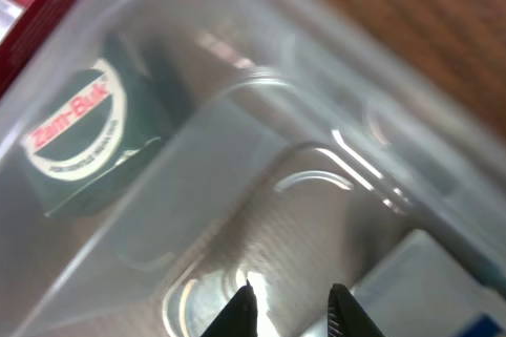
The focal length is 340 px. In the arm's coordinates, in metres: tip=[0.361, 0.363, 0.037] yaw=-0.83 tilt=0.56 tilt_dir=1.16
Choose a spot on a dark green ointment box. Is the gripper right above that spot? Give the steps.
Dark green ointment box: at (102, 130)
Spot straight below the gripper: (319, 282)
Gap right in the picture ~ -0.083 m
Gap up in the picture ~ 0.061 m
Picture right, in the arm's axes = (cos(yaw), sin(yaw)) = (cos(-0.83), sin(-0.83)) = (0.675, -0.738)
Picture up, in the arm's axes = (-sin(yaw), cos(yaw)) = (0.738, 0.675)
Move = gap right * picture right + gap up * picture up = -0.083 * (0.675, -0.738) + 0.061 * (0.738, 0.675) = (-0.011, 0.102) m
Target = tip + move = (0.361, 0.363) + (-0.011, 0.102) = (0.350, 0.465) m
Distance to move = sqrt((-0.011)**2 + 0.102**2) = 0.103 m
Lined up (within 0.02 m)? 0.103 >= 0.02, so no
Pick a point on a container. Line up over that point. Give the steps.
Container: at (323, 169)
Spot straight below the gripper: (319, 282)
Gap right in the picture ~ 0.002 m
Gap up in the picture ~ 0.047 m
Picture right, in the arm's axes = (cos(yaw), sin(yaw)) = (cos(-0.83), sin(-0.83)) = (0.675, -0.738)
Picture up, in the arm's axes = (-sin(yaw), cos(yaw)) = (0.738, 0.675)
Move = gap right * picture right + gap up * picture up = 0.002 * (0.675, -0.738) + 0.047 * (0.738, 0.675) = (0.036, 0.030) m
Target = tip + move = (0.361, 0.363) + (0.036, 0.030) = (0.397, 0.393) m
Distance to move = sqrt(0.036**2 + 0.030**2) = 0.047 m
Already lined up (within 0.02 m)? 0.047 >= 0.02, so no
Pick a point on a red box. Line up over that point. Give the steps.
Red box: at (6, 26)
Spot straight below the gripper: (319, 282)
Gap right in the picture ~ -0.132 m
Gap up in the picture ~ 0.109 m
Picture right, in the arm's axes = (cos(yaw), sin(yaw)) = (cos(-0.83), sin(-0.83)) = (0.675, -0.738)
Picture up, in the arm's axes = (-sin(yaw), cos(yaw)) = (0.738, 0.675)
Move = gap right * picture right + gap up * picture up = -0.132 * (0.675, -0.738) + 0.109 * (0.738, 0.675) = (-0.009, 0.171) m
Target = tip + move = (0.361, 0.363) + (-0.009, 0.171) = (0.352, 0.534) m
Distance to move = sqrt((-0.009)**2 + 0.171**2) = 0.171 m
Already lined up (within 0.02 m)? 0.171 >= 0.02, so no
